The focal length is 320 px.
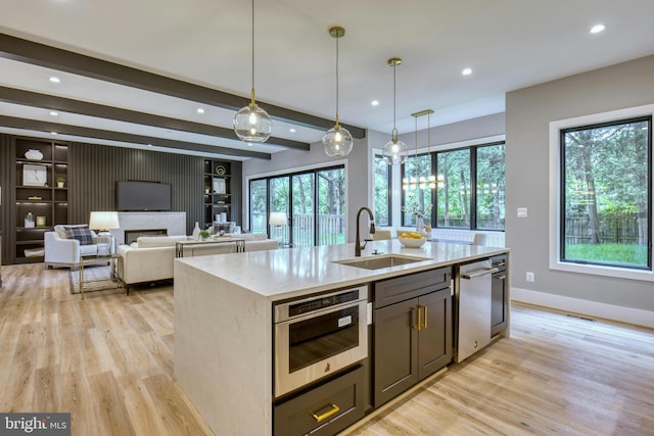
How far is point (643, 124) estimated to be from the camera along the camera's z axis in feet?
11.5

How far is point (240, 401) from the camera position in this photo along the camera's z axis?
1.54 m

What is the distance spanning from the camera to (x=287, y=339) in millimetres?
1427

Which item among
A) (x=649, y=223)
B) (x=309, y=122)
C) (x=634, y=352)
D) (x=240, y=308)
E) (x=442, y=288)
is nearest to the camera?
(x=240, y=308)

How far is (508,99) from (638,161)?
1.65 m

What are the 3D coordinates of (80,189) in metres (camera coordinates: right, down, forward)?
(-6.01, -0.70, 7.80)

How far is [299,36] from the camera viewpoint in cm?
304

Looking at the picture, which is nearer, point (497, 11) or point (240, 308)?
point (240, 308)

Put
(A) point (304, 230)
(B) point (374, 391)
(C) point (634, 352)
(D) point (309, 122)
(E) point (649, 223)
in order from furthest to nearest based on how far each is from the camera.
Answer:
1. (A) point (304, 230)
2. (D) point (309, 122)
3. (E) point (649, 223)
4. (C) point (634, 352)
5. (B) point (374, 391)

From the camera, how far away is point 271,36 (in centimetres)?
303

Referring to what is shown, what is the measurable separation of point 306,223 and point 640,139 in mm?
6298

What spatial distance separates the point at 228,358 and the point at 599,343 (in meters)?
3.34

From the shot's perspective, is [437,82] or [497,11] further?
[437,82]

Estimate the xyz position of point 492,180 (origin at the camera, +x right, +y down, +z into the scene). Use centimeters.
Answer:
(292, -67, 566)

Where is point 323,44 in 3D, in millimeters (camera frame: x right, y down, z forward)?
(-36, -1731, 3193)

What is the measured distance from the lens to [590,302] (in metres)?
3.77

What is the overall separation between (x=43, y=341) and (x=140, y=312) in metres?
0.96

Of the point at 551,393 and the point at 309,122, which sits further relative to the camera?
the point at 309,122

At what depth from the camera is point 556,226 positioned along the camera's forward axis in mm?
4004

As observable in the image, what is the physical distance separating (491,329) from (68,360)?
3539mm

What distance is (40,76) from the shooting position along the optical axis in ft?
12.9

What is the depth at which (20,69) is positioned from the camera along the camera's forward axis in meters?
3.77

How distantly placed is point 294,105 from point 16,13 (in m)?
3.21
